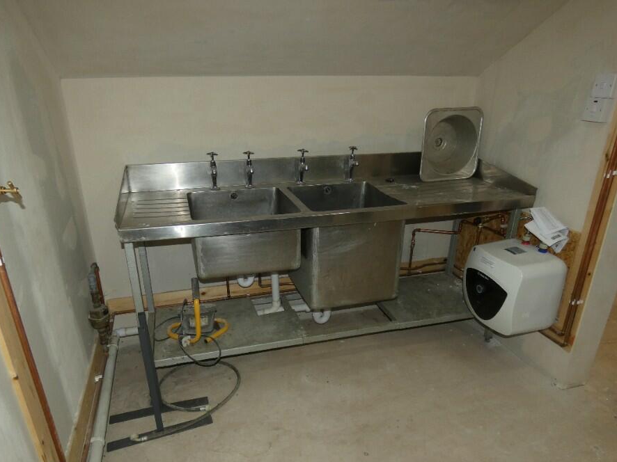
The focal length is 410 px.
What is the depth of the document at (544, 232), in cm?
204.3
